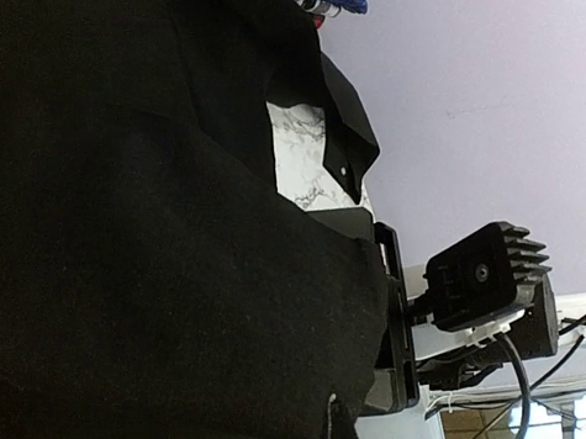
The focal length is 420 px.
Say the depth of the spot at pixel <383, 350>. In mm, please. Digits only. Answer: 191
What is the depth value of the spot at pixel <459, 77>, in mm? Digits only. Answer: 648
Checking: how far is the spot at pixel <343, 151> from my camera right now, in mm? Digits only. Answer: 662
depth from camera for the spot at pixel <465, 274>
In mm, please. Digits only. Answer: 168
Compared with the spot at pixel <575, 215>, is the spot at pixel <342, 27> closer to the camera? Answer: nope
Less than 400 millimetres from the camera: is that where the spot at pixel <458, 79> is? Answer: nope
